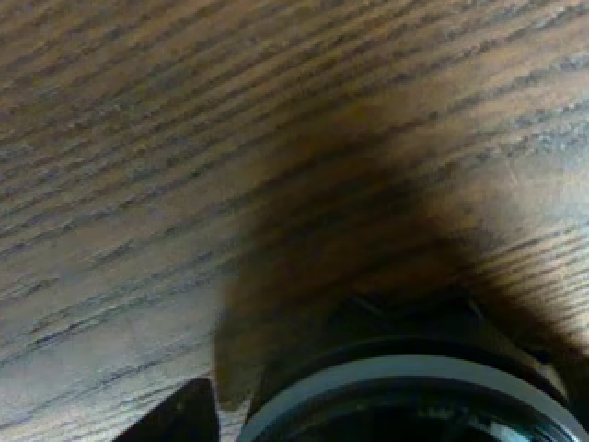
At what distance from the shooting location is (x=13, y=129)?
3.65 inches

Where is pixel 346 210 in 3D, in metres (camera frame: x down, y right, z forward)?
(-0.002, 0.008, 0.088)

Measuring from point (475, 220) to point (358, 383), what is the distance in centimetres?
2.9

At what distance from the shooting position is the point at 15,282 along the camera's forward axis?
10.3cm

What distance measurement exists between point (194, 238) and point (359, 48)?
0.125 ft

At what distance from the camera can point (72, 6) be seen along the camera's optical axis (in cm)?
8.4

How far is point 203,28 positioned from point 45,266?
0.152 ft

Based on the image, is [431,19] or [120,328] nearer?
[431,19]

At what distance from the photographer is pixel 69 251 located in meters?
0.099

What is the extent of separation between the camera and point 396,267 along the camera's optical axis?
90 millimetres

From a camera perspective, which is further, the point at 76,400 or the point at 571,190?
the point at 76,400

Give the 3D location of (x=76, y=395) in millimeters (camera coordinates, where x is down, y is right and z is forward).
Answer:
(30, -37, 110)

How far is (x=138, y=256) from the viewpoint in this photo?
97 millimetres

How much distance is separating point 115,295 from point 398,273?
0.045 m

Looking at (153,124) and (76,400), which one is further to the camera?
(76,400)

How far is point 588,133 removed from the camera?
0.254 ft

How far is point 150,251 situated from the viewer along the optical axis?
9.7 cm

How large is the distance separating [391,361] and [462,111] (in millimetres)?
35

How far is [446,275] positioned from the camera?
0.293 ft

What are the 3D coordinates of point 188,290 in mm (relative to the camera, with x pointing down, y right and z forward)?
(11, -16, 98)
